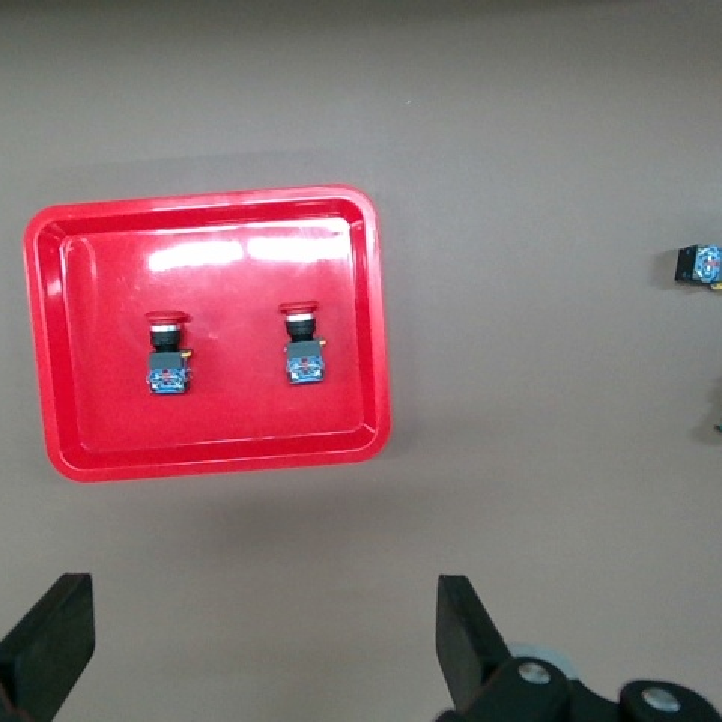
The TCP must translate sideways to align with the red tray near [217, 256], by 3 in to the left.
The camera sees the red tray near [217, 256] at a depth of 22 in.
